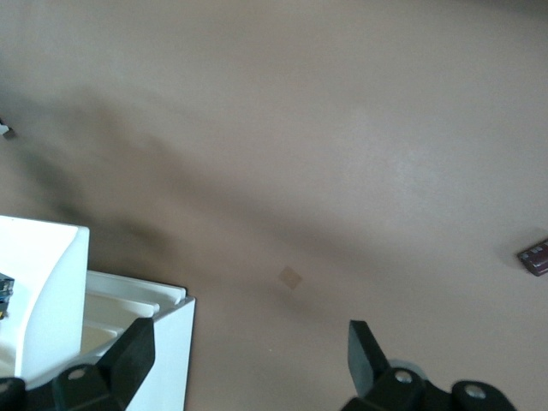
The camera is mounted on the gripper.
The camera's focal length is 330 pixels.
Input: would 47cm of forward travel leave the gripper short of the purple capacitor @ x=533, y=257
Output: No.
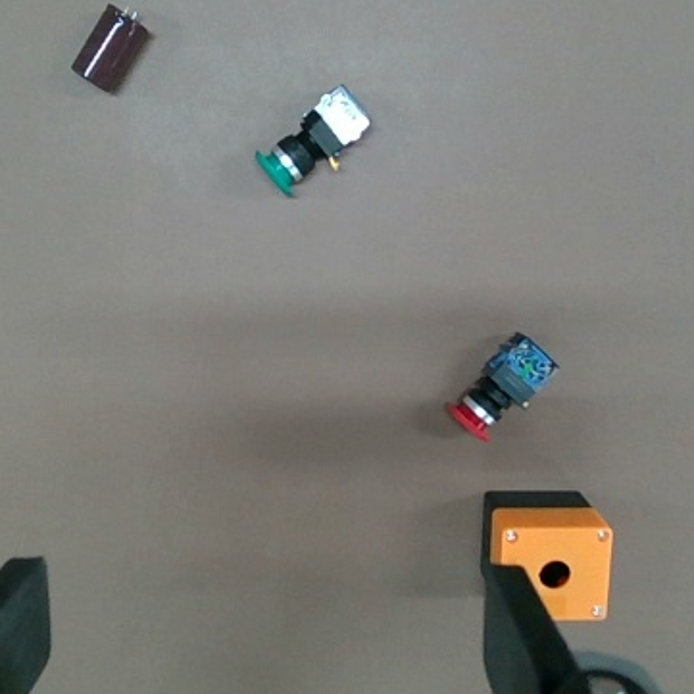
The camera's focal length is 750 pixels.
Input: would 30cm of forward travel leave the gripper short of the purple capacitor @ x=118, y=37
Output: Yes.
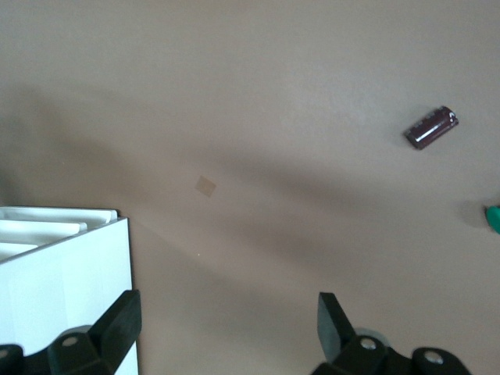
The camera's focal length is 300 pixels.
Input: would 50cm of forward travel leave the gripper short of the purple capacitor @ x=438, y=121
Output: No.
